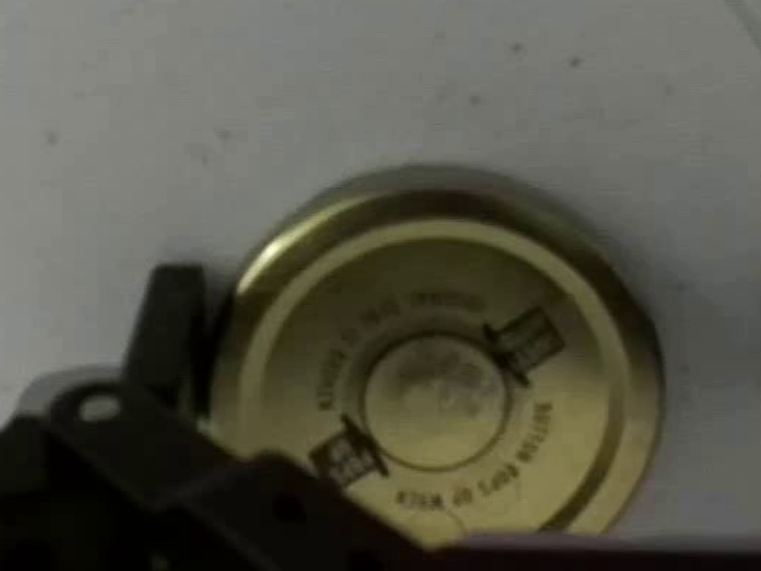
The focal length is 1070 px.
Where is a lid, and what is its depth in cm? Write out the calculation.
Pixel: (436, 401)
Edge pixels: (235, 309), (662, 422)
Span in pixels = sqrt((662 - 235)^2 + (422 - 309)^2) = 442 px
True span: about 6.6 cm
Distance from the camera = focal length * true span / span in pixels = 1070 * 6.6 / 442 = 16.0 cm
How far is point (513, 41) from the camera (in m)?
0.15
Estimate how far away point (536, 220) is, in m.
0.15
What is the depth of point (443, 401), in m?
0.16
